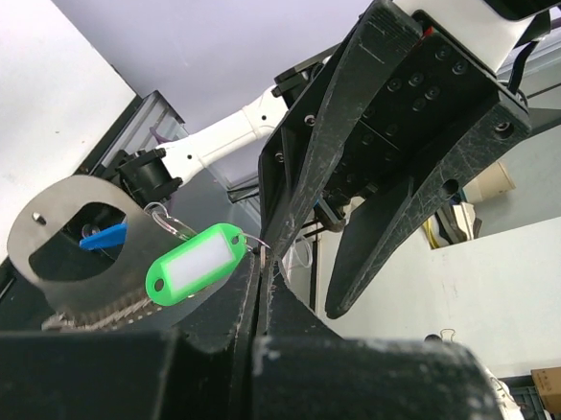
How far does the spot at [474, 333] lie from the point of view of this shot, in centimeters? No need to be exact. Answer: 212 centimeters
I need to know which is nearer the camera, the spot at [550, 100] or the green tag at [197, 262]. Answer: the green tag at [197, 262]
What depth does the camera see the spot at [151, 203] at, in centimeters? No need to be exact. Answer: 54 centimeters
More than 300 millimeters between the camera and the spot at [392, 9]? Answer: no
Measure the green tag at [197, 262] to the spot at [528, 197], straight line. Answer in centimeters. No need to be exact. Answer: 317 centimeters
